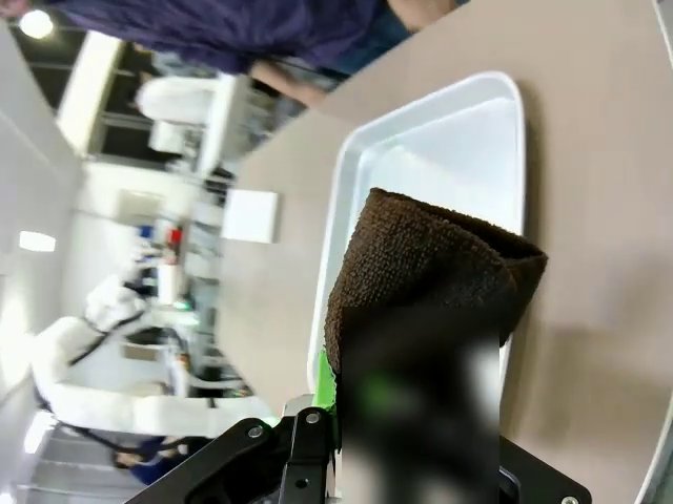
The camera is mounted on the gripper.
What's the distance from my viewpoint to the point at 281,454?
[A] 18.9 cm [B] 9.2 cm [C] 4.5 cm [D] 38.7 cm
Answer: B
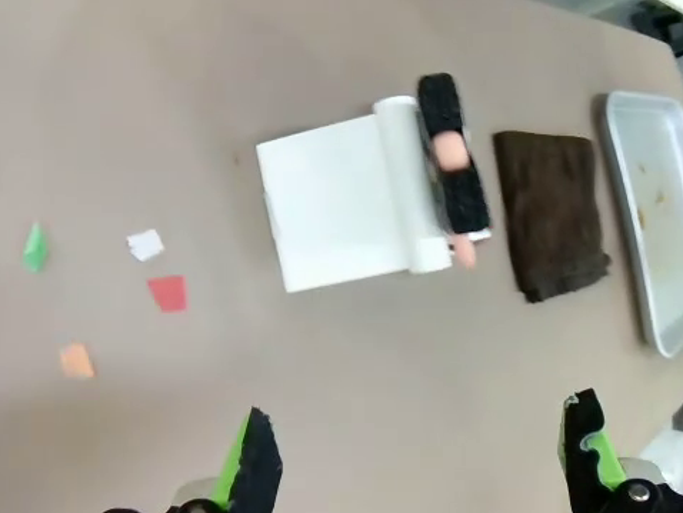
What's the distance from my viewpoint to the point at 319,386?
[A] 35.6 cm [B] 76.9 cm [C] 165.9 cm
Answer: A
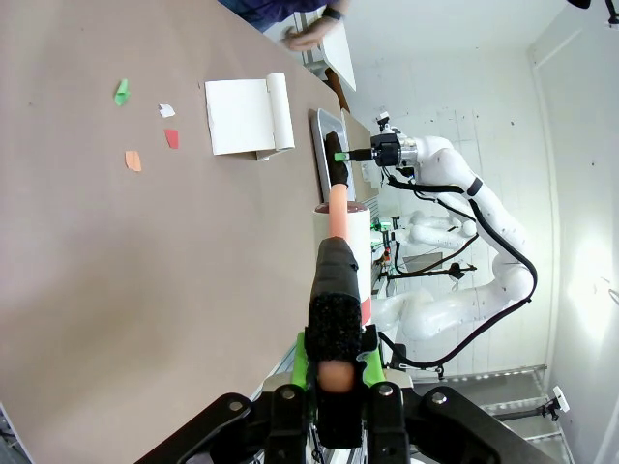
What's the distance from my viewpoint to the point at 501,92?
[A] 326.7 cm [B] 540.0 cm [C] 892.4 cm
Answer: A
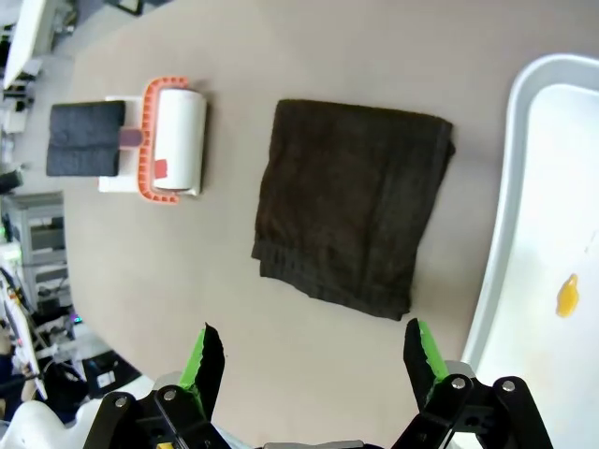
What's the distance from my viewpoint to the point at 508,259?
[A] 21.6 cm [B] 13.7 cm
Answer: A
